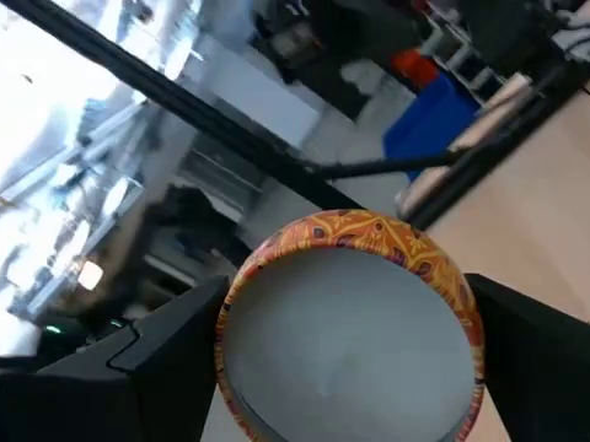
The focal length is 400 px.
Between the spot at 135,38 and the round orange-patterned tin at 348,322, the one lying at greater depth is the spot at 135,38.
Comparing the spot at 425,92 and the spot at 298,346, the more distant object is the spot at 425,92.
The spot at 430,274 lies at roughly 8 cm from the camera.
